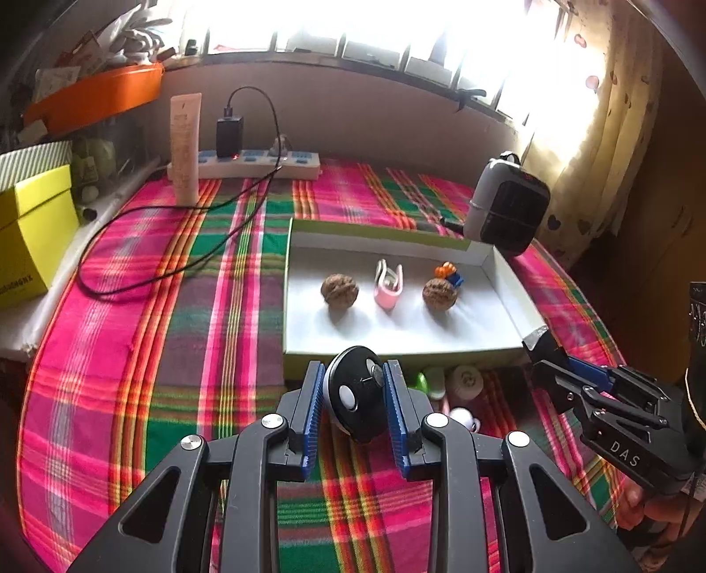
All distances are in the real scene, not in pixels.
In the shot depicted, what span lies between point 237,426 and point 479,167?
2.502 ft

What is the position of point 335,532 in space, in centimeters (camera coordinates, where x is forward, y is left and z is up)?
(11.1, 1.0, -13.1)

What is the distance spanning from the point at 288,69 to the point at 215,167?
26.3 cm

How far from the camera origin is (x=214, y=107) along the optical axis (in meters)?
0.390

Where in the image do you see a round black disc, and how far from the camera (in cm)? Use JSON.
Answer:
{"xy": [353, 391], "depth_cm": 10.5}

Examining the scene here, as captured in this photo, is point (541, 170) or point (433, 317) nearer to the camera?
point (433, 317)

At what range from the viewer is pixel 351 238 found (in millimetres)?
268

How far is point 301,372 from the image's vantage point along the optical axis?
0.542 feet

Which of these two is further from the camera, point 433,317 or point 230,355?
point 433,317

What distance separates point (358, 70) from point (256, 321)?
532mm

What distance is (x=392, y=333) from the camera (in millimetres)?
219

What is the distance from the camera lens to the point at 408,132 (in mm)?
524

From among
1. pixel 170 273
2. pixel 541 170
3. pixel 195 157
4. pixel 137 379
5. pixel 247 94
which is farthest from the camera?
pixel 541 170

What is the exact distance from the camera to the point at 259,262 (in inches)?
9.56

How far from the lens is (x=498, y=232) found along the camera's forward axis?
1.071 feet

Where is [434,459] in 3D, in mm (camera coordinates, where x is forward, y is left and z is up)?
(65, -23, -46)

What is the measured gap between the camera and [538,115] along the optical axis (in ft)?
1.636

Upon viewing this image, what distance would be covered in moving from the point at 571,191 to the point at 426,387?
82.1 cm
